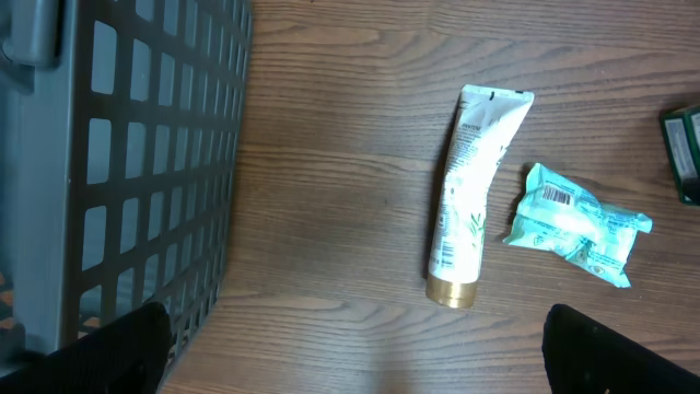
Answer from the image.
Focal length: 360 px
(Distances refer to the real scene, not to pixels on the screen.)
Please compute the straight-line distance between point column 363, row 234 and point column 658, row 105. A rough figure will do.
32cm.

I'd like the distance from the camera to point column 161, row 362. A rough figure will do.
8cm.

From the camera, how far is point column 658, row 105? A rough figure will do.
34cm.

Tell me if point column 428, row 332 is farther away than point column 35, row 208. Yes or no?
Yes.

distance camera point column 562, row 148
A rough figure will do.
35cm.

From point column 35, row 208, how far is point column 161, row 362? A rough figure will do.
8cm.

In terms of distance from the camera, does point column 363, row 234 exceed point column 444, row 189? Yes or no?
Yes.

